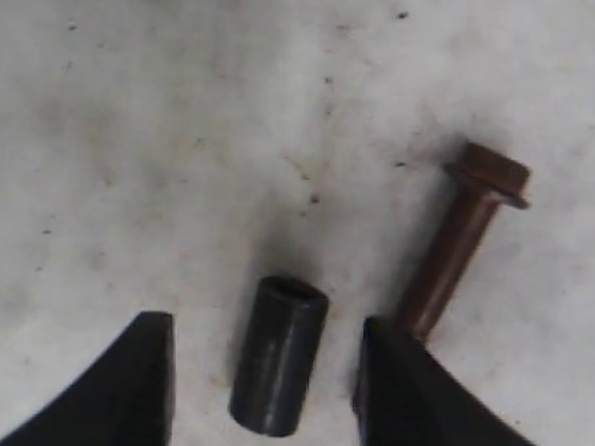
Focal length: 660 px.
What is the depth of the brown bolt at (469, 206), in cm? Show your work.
Real size ≈ 4.5 cm
Endpoints: (400, 298), (508, 157)
Size in the image = √((508 − 400)² + (298 − 157)²) = 178 px
Distance = focal length × real size / size in the image = 660 × 4.5 / 178 = 16.7 cm
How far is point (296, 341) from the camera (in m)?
0.156
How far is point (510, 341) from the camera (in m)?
0.171
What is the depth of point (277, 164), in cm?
16.5
